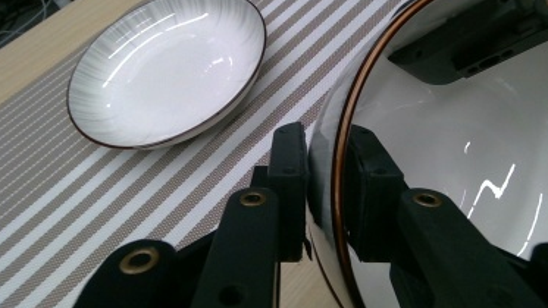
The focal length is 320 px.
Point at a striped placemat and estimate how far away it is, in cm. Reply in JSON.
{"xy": [80, 197], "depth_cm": 25.2}
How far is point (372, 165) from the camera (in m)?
0.074
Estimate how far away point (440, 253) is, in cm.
5.1
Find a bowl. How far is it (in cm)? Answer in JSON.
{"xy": [165, 75], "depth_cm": 29.8}
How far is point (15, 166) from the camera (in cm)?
28.3
